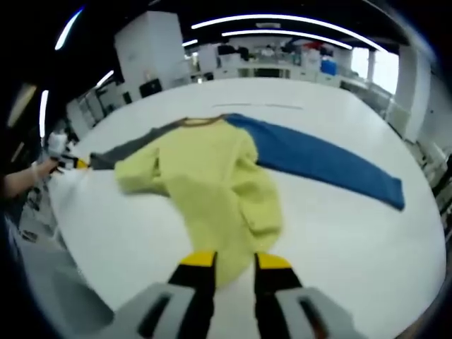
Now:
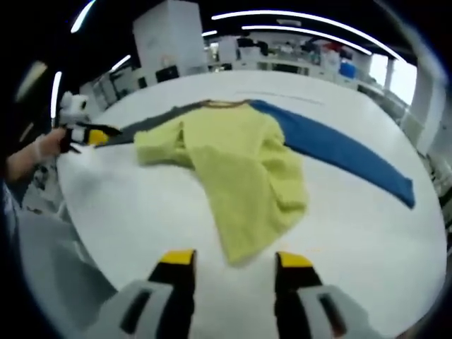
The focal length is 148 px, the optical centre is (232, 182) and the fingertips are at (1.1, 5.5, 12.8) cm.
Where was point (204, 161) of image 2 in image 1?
[179, 190]
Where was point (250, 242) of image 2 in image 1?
[224, 270]
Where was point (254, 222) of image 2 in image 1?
[227, 251]
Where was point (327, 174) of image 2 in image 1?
[305, 188]
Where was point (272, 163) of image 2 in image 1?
[244, 186]
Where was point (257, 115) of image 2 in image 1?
[231, 132]
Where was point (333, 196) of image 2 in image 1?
[312, 214]
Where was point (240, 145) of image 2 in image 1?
[213, 169]
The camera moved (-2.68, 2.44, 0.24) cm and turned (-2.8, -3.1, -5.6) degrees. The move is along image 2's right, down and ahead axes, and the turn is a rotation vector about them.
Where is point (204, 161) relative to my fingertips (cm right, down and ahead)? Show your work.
Match in image 1: (179, 190)
Lens distortion: too large to triangulate
Estimated depth ~ 21.6 cm
Right of the camera = (x - centre x) * depth / focal length = (204 - 232) * 21.6 / 148 = -4.1 cm
Down from the camera = (y - centre y) * depth / focal length = (161 - 182) * 21.6 / 148 = -3.1 cm
From the fingertips = (right, down, depth) - fingertips = (-4.1, -3.1, 21.6) - (1.1, 5.5, 12.8) = (-5.2, -8.6, 8.8) cm
Is that point where the fingertips would close? no
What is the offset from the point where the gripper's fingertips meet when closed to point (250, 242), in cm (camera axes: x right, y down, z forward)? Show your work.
Match in image 1: (224, 270)
Lens distortion: too large to triangulate
Estimated depth ~ 13.4 cm
Right of the camera ~ 1.7 cm
Down from the camera ~ 5.7 cm
From the fingertips = (right, down, depth) - fingertips = (1.7, 5.7, 13.4) - (1.1, 5.5, 12.8) = (0.6, 0.2, 0.6) cm
Is that point where the fingertips would close? maybe
